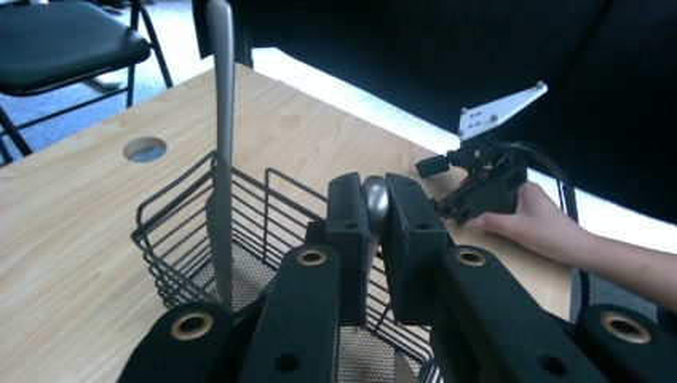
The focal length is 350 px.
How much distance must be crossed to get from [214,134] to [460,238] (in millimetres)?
345

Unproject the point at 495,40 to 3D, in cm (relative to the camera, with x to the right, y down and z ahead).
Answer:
(50.3, -48.5, 110.3)

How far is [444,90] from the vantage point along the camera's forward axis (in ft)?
4.254

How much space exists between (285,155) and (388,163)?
5.65 inches

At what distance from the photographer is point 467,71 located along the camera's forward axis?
47.52 inches

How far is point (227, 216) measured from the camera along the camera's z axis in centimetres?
25.6

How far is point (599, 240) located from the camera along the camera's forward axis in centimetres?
36.6

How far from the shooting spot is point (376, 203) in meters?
0.098

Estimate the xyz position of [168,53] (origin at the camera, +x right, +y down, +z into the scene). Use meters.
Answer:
(-0.870, -0.708, 1.760)

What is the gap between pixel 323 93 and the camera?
160.3cm

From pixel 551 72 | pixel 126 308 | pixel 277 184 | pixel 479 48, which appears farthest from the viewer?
pixel 479 48

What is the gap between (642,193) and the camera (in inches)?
45.18

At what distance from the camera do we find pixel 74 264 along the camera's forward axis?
31.7 cm

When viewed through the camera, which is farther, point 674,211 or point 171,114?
point 674,211

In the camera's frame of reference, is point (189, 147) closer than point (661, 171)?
Yes

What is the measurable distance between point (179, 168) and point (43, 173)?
0.462 ft

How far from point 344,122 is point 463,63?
86.1 centimetres

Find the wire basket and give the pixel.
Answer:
(171, 232)
